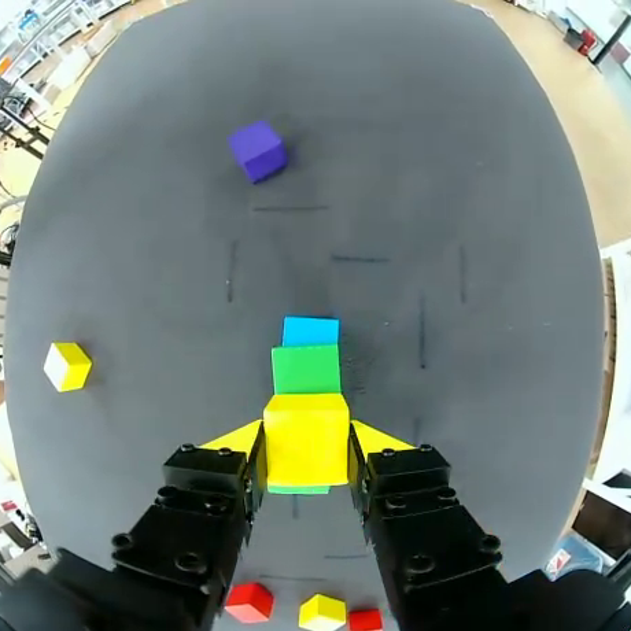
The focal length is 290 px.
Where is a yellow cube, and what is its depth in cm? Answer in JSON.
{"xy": [72, 362], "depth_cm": 16.7}
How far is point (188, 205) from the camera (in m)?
0.197
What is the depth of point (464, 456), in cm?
17.9
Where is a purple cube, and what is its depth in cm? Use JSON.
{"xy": [258, 147], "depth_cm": 16.8}
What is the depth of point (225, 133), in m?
0.201
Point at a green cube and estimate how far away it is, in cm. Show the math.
Location: (306, 369)
Edge pixels: (274, 371), (339, 368)
Size in the image = sqrt((339 - 274)^2 + (371 - 368)^2) = 65 px
True size ≈ 3.0 cm
Depth = focal length * true size / size in the image = 290 * 3.0 / 65 = 13.4 cm
